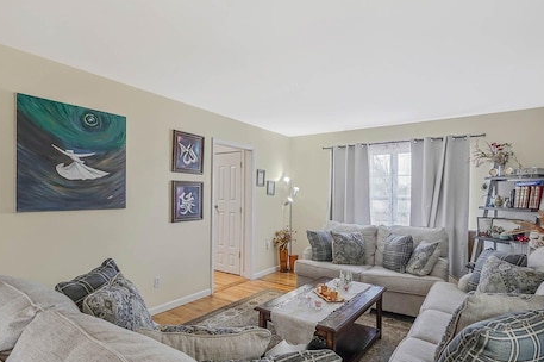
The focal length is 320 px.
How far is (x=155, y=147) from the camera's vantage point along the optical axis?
328 centimetres

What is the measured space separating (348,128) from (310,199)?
1338 mm

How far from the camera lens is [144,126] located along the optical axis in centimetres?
318

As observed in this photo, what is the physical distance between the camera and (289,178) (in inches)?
225

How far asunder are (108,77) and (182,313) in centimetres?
246

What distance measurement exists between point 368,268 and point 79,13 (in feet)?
11.7

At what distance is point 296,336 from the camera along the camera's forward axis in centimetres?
224

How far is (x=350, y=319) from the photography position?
2273mm

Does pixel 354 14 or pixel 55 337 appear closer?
pixel 55 337

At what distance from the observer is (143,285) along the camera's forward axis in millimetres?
3117

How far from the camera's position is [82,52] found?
2.33 meters

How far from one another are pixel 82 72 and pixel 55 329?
8.36ft

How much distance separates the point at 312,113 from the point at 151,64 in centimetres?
219

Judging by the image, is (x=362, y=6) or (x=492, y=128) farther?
(x=492, y=128)

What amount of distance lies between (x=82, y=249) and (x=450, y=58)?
10.9 feet

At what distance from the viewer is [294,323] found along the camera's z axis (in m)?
2.24

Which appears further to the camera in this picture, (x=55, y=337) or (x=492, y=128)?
(x=492, y=128)

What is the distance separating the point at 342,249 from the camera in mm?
3918

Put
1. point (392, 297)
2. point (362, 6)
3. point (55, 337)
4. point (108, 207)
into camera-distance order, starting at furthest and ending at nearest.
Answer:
point (392, 297), point (108, 207), point (362, 6), point (55, 337)

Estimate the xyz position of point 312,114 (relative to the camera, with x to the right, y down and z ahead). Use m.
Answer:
(0.51, -0.85, 4.22)

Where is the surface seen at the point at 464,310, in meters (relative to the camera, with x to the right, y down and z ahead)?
(0.86, 0.59, 1.48)

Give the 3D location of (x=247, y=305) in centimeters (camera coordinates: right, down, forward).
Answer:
(-30, 144, 359)

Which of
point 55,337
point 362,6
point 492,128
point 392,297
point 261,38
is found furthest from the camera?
point 492,128
